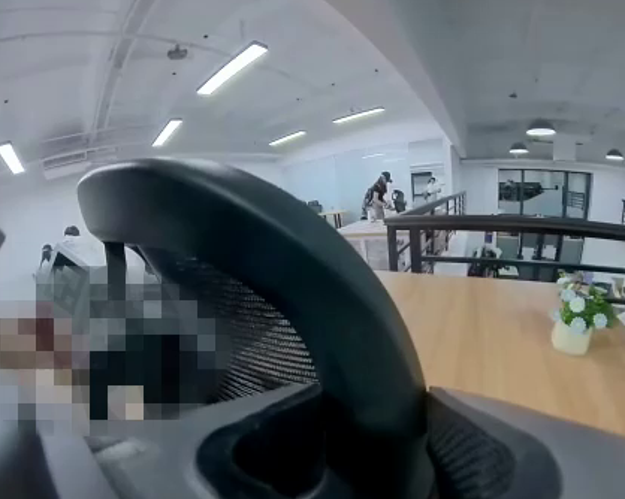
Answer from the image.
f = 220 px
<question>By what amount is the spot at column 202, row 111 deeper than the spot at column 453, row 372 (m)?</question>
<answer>4.40m</answer>
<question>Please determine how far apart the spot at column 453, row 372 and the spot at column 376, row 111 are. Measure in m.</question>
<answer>5.33m</answer>
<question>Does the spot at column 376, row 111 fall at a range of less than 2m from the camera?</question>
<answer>nope</answer>
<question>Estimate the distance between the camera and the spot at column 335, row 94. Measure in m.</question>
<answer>5.03m</answer>
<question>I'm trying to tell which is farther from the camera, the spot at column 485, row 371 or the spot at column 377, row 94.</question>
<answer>the spot at column 377, row 94</answer>
